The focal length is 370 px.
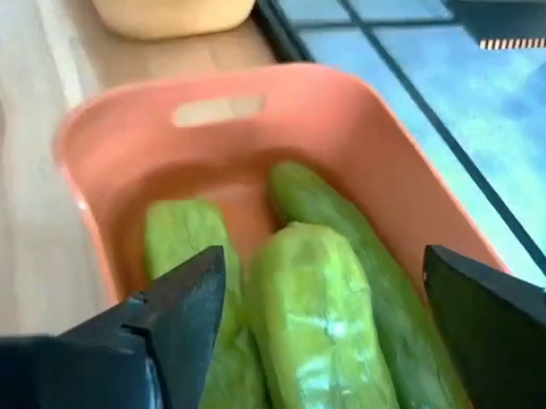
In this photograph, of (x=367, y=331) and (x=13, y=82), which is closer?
(x=367, y=331)

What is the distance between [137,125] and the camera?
163 mm

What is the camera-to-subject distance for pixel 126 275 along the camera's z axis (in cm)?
17.9

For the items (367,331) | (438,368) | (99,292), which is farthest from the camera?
(99,292)

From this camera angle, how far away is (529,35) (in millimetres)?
2463

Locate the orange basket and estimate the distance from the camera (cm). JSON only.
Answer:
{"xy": [93, 148], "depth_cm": 14.9}

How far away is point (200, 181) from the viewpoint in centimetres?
20.9

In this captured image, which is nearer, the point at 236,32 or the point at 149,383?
the point at 149,383

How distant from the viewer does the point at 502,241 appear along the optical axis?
4.663 ft

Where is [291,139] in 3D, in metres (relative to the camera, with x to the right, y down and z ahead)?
(0.011, -0.037, 0.212)

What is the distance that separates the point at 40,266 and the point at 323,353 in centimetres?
14.3

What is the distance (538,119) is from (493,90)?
28.6 centimetres

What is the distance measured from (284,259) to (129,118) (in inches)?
3.51

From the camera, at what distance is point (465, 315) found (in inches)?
3.23

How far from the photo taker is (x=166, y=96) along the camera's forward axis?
162 millimetres

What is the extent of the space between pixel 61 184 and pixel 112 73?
0.093 m

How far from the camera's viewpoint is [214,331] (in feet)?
0.321

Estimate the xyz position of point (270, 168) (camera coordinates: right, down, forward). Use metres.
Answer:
(-0.001, -0.021, 0.219)
